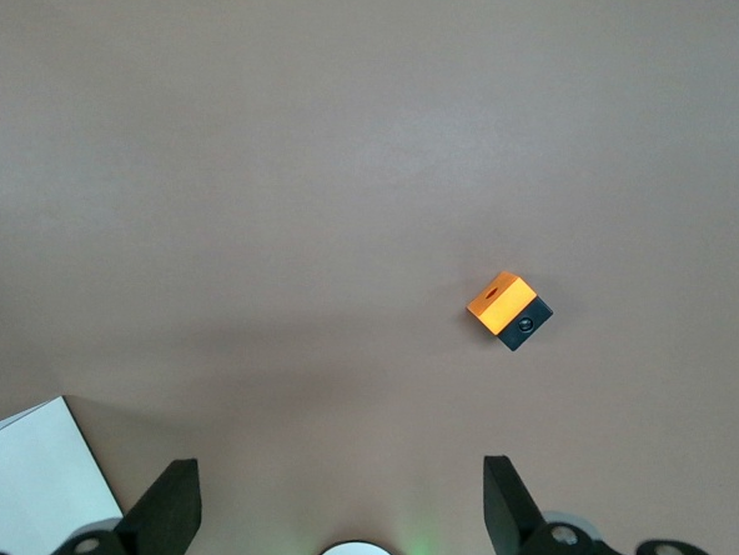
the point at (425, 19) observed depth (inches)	24.3
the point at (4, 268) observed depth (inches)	26.0
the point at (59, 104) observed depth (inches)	25.0
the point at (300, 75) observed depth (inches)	24.7
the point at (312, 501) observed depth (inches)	27.7
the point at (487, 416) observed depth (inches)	27.0
